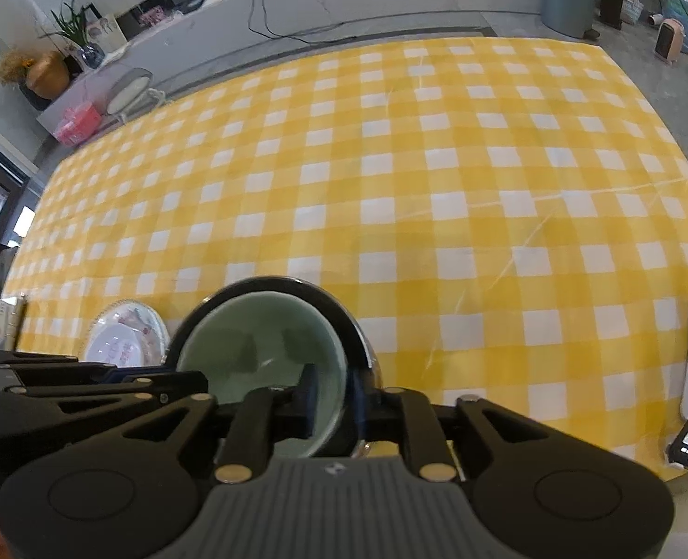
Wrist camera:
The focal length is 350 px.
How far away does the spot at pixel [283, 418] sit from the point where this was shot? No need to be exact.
85mm

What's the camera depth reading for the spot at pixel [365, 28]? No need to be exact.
1214mm

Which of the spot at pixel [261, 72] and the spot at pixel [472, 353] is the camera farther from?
the spot at pixel [261, 72]

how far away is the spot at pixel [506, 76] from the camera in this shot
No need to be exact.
347mm

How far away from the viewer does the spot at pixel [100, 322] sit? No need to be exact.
308mm

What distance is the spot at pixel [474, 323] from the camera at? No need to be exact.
241mm

